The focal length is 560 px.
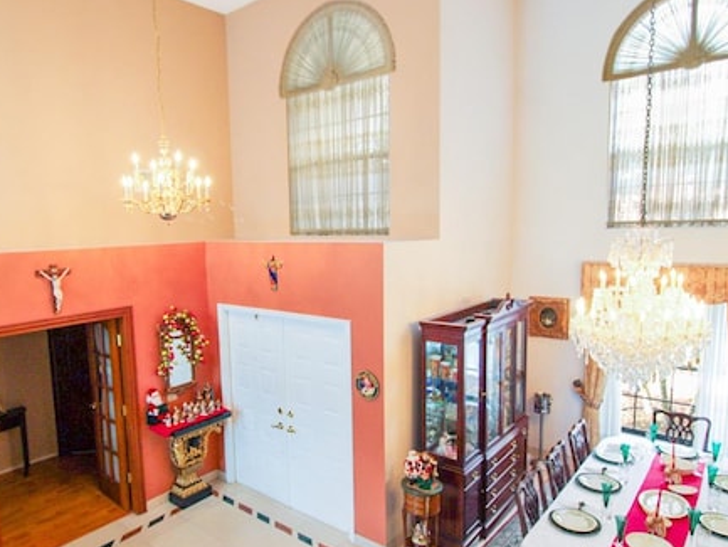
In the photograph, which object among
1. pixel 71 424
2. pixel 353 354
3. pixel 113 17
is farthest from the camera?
pixel 71 424

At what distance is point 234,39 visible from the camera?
314 inches

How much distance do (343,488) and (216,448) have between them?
83.7 inches

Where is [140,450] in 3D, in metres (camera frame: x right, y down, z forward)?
(-2.59, 2.05, 6.08)

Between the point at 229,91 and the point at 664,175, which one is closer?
the point at 664,175

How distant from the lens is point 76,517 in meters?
6.01

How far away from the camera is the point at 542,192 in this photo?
758 centimetres

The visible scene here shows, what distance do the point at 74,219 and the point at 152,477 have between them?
320cm

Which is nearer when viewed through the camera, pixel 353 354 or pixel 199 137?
pixel 353 354

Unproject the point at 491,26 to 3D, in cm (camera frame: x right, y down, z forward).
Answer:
(148, -293, 702)

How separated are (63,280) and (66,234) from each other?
46.7 inches

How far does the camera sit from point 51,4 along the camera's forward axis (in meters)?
5.98

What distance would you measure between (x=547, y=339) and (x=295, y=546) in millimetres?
4222

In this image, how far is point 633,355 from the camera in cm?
432

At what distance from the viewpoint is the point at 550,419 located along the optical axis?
774 cm

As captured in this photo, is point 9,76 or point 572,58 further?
point 572,58

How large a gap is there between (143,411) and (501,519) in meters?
4.19

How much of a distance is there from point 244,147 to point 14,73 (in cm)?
313

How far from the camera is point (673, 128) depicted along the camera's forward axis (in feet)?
22.3

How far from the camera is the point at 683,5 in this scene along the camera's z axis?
670 centimetres

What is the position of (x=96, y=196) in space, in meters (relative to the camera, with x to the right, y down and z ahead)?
(-3.26, -0.94, 6.48)

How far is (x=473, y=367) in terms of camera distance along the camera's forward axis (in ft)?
18.3

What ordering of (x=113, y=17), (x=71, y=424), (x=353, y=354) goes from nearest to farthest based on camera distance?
(x=353, y=354) < (x=113, y=17) < (x=71, y=424)
